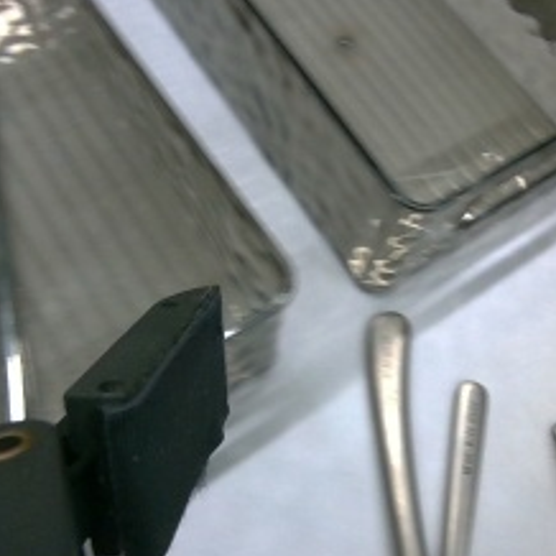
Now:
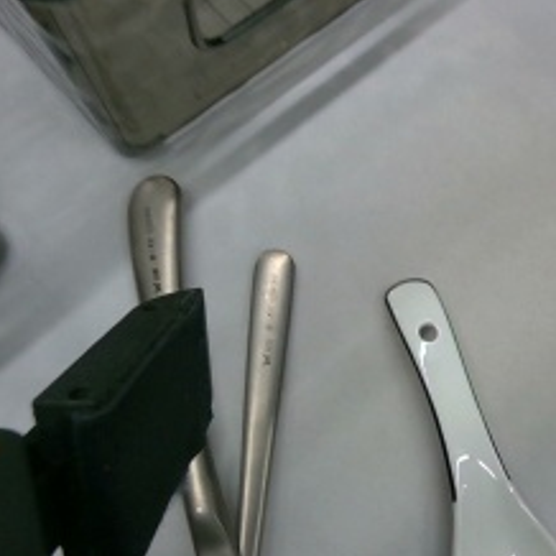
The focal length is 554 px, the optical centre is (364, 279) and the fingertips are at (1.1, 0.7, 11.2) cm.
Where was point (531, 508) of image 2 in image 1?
out of view
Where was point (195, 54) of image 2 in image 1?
[449, 232]
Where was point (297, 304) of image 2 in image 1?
[488, 427]
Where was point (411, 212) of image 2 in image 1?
out of view
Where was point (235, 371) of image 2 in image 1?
[439, 475]
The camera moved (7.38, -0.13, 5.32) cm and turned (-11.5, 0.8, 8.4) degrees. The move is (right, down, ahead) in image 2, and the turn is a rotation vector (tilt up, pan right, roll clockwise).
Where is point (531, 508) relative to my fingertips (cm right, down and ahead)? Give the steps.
In image 1: out of view, so can't triangulate
Estimated depth ≈ 17.5 cm
Right of the camera = (x - centre x) · depth / focal length = (531 - 364) · 17.5 / 554 = 5.3 cm
Down from the camera = (y - centre y) · depth / focal length = (508 - 279) · 17.5 / 554 = 7.2 cm
Offset = (right, down, depth) - fingertips = (5.3, 7.2, 17.5) - (1.1, 0.7, 11.2) = (4.2, 6.5, 6.3) cm
Would the fingertips close on that exact spot? no
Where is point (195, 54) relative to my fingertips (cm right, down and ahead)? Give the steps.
In image 1: (449, 232)
Lens distortion: small
With the camera's turn undone = (449, 232) rotated by (11.5, -0.8, -8.4) degrees = (428, 105)
Shift in x = 428 - 195 = 233 px
Pixels from centre = 428 - 364 = 64 px
Depth = (focal length · move right - pixels from centre · move ahead) / shift = (554 · 7.38 - 64 · 5.32) / 233 = (4088.52 - 340.48) / 233 = 3748.04 / 233 = 16.1 cm
Right of the camera = (x - centre x) · depth / focal length = (195 - 364) · 16.1 / 554 = -4.9 cm
Down from the camera = (y - centre y) · depth / focal length = (54 - 279) · 16.1 / 554 = -6.5 cm
Offset = (right, down, depth) - fingertips = (-4.9, -6.5, 16.1) - (1.1, 0.7, 11.2) = (-6.0, -7.2, 4.9) cm
Would the fingertips close on that exact spot? no
